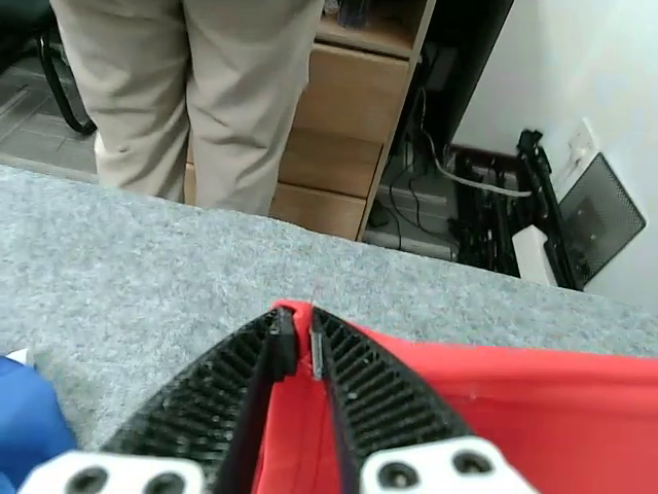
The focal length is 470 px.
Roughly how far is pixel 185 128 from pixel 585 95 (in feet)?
2.680

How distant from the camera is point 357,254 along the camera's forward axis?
35.4 cm

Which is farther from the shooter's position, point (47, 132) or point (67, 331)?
point (47, 132)

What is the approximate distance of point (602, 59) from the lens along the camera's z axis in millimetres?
926

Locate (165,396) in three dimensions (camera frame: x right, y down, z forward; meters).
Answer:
(-0.030, 0.030, 0.091)

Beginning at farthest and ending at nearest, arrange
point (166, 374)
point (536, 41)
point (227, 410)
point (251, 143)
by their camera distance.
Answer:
point (536, 41), point (251, 143), point (166, 374), point (227, 410)

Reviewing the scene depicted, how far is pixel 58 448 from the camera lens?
231mm

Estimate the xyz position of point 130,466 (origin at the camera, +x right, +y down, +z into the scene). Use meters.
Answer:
(-0.028, 0.034, 0.072)

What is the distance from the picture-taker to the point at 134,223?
360 millimetres

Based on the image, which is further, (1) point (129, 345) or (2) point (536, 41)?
(2) point (536, 41)

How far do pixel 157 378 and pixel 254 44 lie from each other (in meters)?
0.397

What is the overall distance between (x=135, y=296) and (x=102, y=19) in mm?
360

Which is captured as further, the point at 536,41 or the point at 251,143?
the point at 536,41

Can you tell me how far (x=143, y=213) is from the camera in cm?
36.7

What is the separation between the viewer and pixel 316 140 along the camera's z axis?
2.897ft

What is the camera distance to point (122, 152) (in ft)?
2.159

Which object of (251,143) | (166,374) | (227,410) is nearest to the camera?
(227,410)

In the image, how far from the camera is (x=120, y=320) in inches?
12.10

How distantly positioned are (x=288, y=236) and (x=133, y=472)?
0.963 feet

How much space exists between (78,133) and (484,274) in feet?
3.720

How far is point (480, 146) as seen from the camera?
1.214 meters

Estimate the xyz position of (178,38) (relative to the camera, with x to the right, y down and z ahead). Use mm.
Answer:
(-168, -246, 570)

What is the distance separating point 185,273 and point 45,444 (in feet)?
0.446
